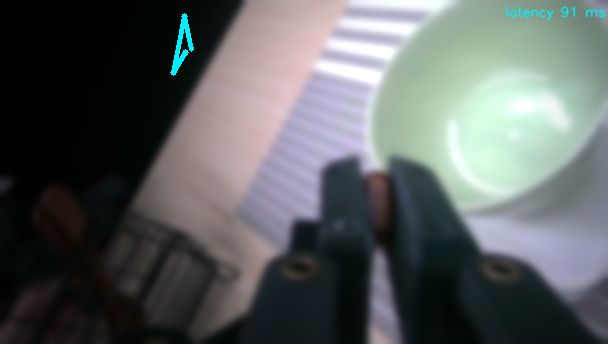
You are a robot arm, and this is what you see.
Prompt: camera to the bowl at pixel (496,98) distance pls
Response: I'd say 26.5 cm.

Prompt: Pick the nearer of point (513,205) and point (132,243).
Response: Point (513,205) is nearer.

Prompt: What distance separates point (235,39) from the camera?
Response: 55.6 cm, roughly.

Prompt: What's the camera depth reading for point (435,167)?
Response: Approximately 26.5 cm.

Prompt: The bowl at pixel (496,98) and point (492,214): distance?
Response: About 9.5 cm.

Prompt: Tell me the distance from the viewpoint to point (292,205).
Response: The depth is 37.5 cm.

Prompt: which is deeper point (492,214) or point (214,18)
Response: It would be point (214,18).

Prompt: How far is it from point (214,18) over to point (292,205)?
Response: I'd say 91.6 cm.

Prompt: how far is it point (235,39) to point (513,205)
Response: About 44.0 cm, straight-line.

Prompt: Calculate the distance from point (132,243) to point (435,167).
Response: About 39.4 cm apart.

